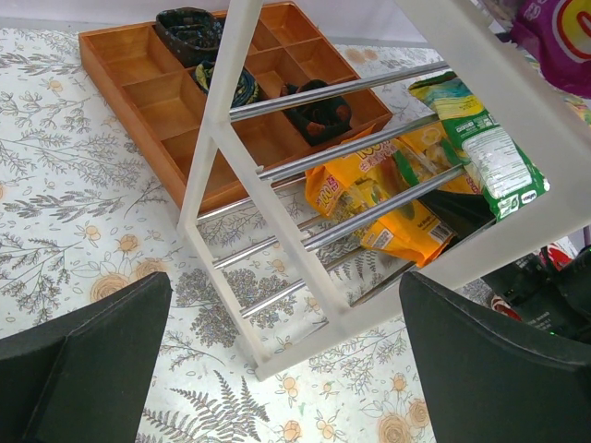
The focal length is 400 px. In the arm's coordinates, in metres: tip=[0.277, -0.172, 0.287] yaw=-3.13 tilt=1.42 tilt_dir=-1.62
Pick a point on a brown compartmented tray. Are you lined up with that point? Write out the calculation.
Brown compartmented tray: at (150, 91)
Where the gripper would land if lowered vertically: (187, 386)
Offset right in the picture ≈ -0.092 m
Offset up in the picture ≈ 0.329 m
Picture right, in the arm's axes = (cos(yaw), sin(yaw)) = (cos(-3.13), sin(-3.13)) = (-1.000, -0.012)
Picture up, in the arm's axes = (-sin(yaw), cos(yaw)) = (0.012, -1.000)
Move = offset right × picture right + offset up × picture up = -0.092 × (-1.000, -0.012) + 0.329 × (0.012, -1.000) = (0.096, -0.328) m
New position = tip + move = (0.277, -0.172) + (0.096, -0.328) = (0.373, -0.500) m
Distance to move = √(0.096² + (-0.328)²) = 0.342 m
Lined up (within 0.02 m)? 0.342 ≥ 0.02, so no
